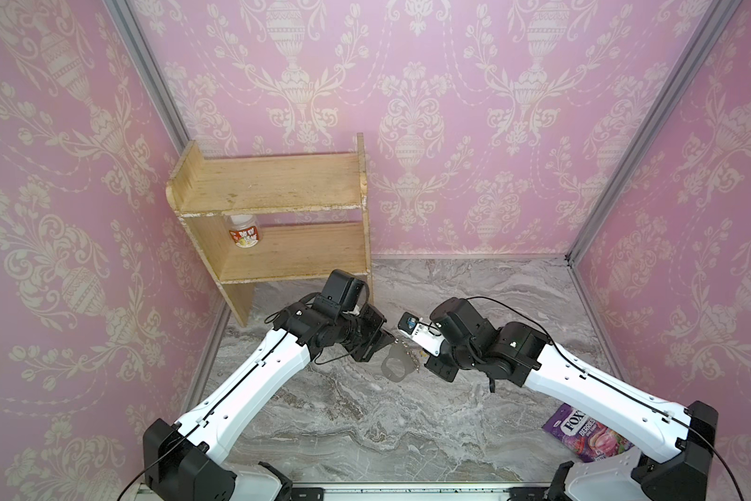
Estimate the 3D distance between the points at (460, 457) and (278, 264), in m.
0.662
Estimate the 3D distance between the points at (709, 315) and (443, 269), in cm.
68.7
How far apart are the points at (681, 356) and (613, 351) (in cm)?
22.6
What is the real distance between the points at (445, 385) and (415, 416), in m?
0.118
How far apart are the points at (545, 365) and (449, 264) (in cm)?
77.2
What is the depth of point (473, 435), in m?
0.844
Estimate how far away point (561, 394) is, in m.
0.478
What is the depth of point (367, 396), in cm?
91.0
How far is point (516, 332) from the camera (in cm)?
51.3
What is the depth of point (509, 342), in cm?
50.2
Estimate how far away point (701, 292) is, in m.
0.773
